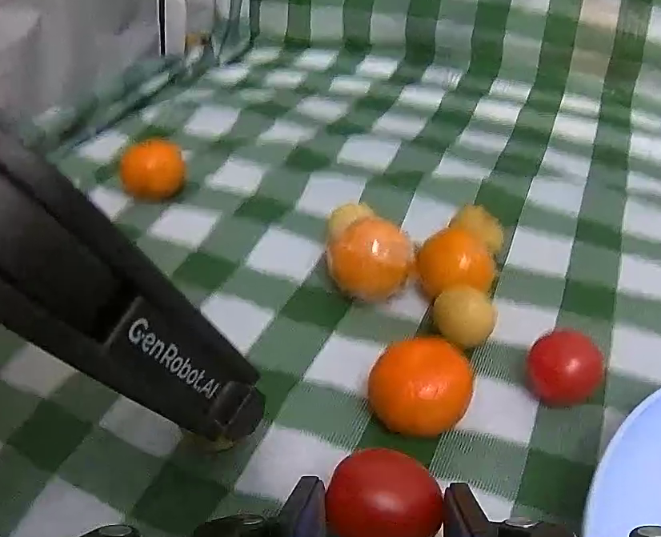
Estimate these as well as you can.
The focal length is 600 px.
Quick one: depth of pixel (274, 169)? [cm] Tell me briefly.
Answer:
Pixel (274, 169) sits about 37 centimetres away.
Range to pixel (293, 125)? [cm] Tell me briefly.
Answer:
I'd say 42 centimetres.
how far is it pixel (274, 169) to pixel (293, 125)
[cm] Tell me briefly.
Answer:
Roughly 7 centimetres in a straight line.
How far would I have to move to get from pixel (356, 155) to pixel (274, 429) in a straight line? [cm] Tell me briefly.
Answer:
Roughly 22 centimetres in a straight line.
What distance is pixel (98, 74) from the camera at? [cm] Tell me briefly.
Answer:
That's 45 centimetres.
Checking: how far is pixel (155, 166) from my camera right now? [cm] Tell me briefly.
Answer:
Approximately 33 centimetres.
